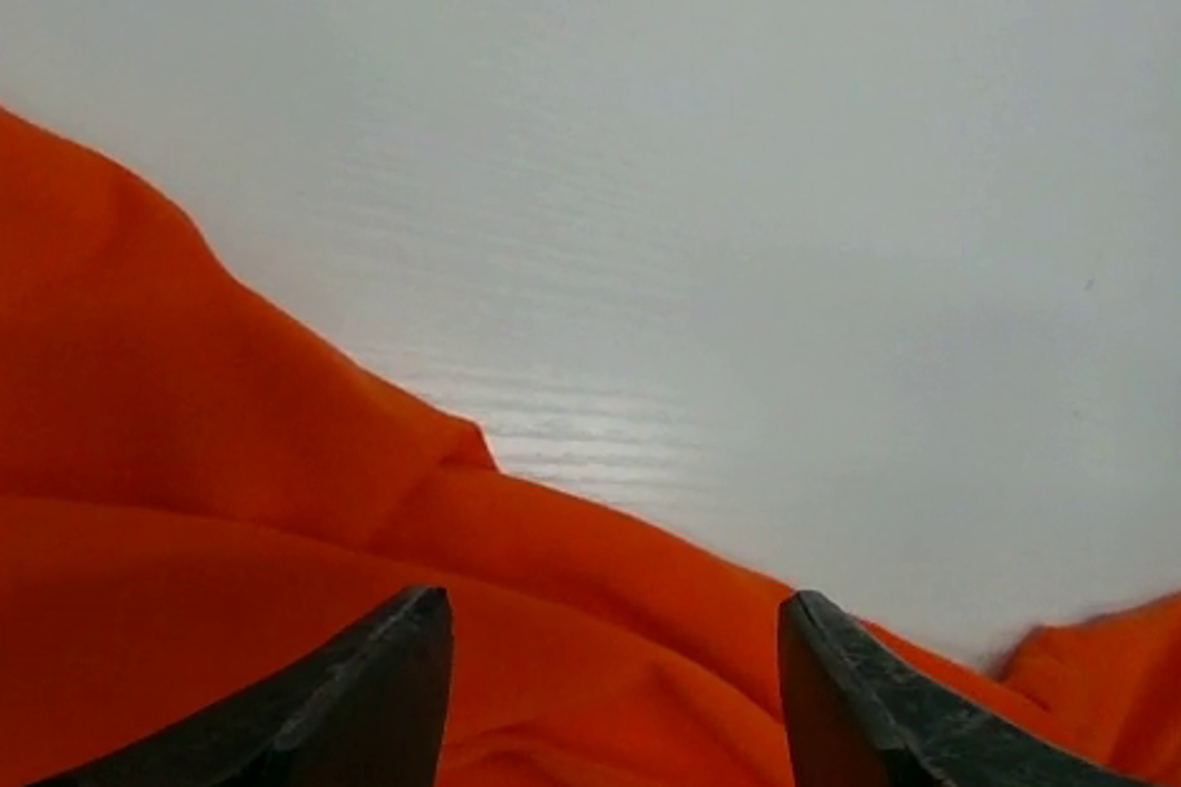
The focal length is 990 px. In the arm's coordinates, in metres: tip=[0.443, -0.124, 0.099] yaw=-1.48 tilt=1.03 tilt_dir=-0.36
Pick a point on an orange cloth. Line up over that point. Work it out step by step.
Orange cloth: pixel (124, 493)
Spot straight below the gripper: (425, 572)
Gap right in the image ~ -0.057 m
Gap up in the image ~ 0.016 m
Image right, in the arm's axes = (cos(yaw), sin(yaw)) = (cos(-1.48), sin(-1.48)) = (0.091, -0.996)
Image up, in the arm's axes = (-sin(yaw), cos(yaw)) = (0.996, 0.091)
Move = gap right * image right + gap up * image up = -0.057 * (0.091, -0.996) + 0.016 * (0.996, 0.091) = (0.011, 0.058) m
Target = tip + move = (0.443, -0.124) + (0.011, 0.058) = (0.454, -0.066) m
Distance to move = sqrt(0.011**2 + 0.058**2) = 0.059 m
Already lined up (within 0.02 m)? 0.059 >= 0.02, so no
